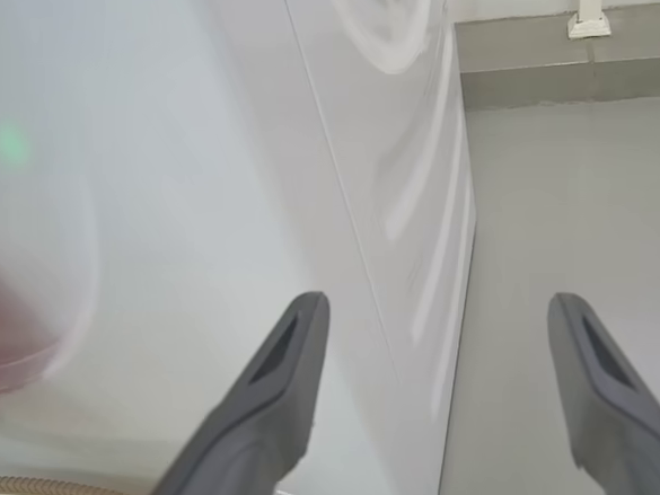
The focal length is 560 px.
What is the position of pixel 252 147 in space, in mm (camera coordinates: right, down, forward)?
(-25, -34, 188)

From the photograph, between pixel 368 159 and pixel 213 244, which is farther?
pixel 368 159

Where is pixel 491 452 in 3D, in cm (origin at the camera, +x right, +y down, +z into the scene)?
(14.5, 18.6, 48.7)

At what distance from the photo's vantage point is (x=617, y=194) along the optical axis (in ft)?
2.27

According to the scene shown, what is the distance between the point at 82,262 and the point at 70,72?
10.8 centimetres

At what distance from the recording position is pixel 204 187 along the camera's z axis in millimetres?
205

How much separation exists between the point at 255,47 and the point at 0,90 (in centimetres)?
11.0

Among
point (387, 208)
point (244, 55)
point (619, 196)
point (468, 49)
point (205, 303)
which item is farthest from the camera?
point (468, 49)

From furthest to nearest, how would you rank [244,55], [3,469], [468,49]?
1. [468,49]
2. [3,469]
3. [244,55]

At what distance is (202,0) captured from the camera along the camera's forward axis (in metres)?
0.16

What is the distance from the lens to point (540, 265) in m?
0.64

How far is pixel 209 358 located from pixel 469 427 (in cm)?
31.8

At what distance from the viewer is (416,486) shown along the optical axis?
15.25 inches

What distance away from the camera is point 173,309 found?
26.2 centimetres

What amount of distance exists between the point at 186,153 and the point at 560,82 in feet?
2.70

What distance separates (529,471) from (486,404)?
0.08m

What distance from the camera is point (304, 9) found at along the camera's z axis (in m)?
0.21

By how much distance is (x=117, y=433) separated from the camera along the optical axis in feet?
1.22

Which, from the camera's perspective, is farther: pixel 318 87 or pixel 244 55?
pixel 318 87

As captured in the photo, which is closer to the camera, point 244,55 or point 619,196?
point 244,55

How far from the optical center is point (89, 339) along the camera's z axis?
0.30 meters

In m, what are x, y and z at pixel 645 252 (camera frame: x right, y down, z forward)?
(0.376, 0.007, 0.607)

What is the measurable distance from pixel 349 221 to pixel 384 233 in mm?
54
